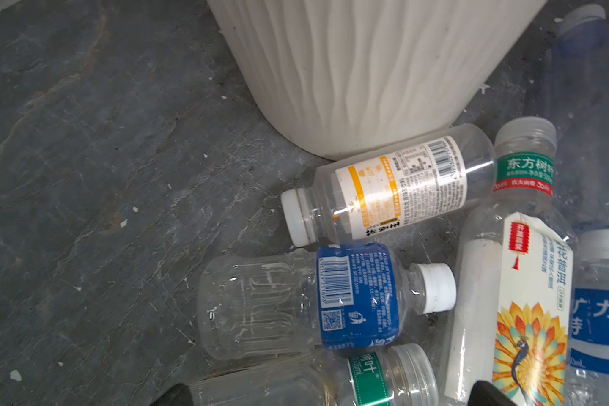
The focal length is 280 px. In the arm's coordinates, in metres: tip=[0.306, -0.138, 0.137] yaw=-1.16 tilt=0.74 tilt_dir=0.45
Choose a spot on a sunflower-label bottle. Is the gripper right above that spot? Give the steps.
Sunflower-label bottle: at (507, 326)
Going straight down, the gripper lands at: (332, 370)
Gap right in the picture ≈ 0.098 m
Gap up in the picture ≈ 0.022 m
Picture right, in the arm's axes = (cos(yaw), sin(yaw)) = (cos(-1.16), sin(-1.16)) = (0.399, -0.917)
Picture up, in the arm's axes = (-sin(yaw), cos(yaw)) = (0.917, 0.399)
Move = gap right * picture right + gap up * picture up = 0.098 * (0.399, -0.917) + 0.022 * (0.917, 0.399) = (0.059, -0.081) m
Goal = tip + move = (0.306, -0.138) + (0.059, -0.081) = (0.365, -0.219) m
Distance to move = sqrt(0.059^2 + (-0.081)^2) = 0.100 m
Lined up (within 0.02 m)? 0.100 >= 0.02, so no
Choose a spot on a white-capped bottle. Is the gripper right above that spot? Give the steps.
White-capped bottle: at (425, 176)
Going straight down, the gripper lands at: (332, 370)
Gap right in the picture ≈ 0.063 m
Gap up in the picture ≈ 0.111 m
Picture right, in the arm's axes = (cos(yaw), sin(yaw)) = (cos(-1.16), sin(-1.16)) = (0.399, -0.917)
Picture up, in the arm's axes = (-sin(yaw), cos(yaw)) = (0.917, 0.399)
Move = gap right * picture right + gap up * picture up = 0.063 * (0.399, -0.917) + 0.111 * (0.917, 0.399) = (0.127, -0.013) m
Goal = tip + move = (0.306, -0.138) + (0.127, -0.013) = (0.433, -0.151) m
Distance to move = sqrt(0.127^2 + (-0.013)^2) = 0.128 m
Lined up (within 0.02 m)? 0.128 >= 0.02, so no
